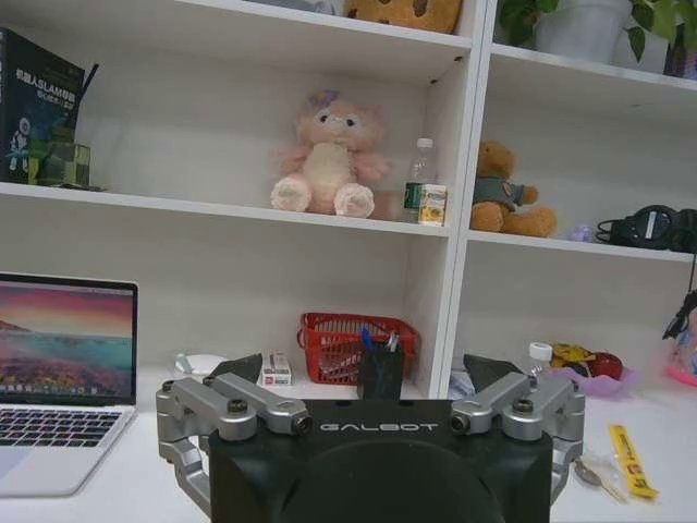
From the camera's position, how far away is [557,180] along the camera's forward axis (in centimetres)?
108.0

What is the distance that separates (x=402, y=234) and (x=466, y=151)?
292 mm

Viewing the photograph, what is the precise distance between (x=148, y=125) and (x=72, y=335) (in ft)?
1.654

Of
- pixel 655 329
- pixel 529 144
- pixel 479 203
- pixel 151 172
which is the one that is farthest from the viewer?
pixel 655 329

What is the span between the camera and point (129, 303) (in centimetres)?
64.0

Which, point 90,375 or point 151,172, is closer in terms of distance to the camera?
point 90,375

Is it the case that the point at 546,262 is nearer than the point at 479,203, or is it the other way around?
the point at 479,203

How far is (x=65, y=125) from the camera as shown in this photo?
0.876m

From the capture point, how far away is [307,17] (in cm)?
71.6

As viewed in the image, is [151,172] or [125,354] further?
[151,172]

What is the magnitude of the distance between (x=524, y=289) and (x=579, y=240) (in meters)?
0.210

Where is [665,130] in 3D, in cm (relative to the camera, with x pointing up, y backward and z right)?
(35.4, -110.7, 84.5)

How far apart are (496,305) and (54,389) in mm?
949

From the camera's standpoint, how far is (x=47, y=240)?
92.7 centimetres

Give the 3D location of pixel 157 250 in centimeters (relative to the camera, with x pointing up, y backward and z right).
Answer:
(3.4, -96.2, -42.0)

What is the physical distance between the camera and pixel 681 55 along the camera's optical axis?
920 millimetres

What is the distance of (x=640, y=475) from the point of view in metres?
0.633

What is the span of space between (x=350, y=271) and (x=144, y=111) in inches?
22.89

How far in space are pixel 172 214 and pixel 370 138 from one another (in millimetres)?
470

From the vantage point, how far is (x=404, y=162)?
1016 millimetres

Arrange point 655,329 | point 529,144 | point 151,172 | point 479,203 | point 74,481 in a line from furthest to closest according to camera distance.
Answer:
point 655,329 → point 529,144 → point 151,172 → point 479,203 → point 74,481

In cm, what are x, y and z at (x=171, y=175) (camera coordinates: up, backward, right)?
(19.9, -94.9, -38.3)

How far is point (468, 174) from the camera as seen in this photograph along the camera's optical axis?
79.9cm
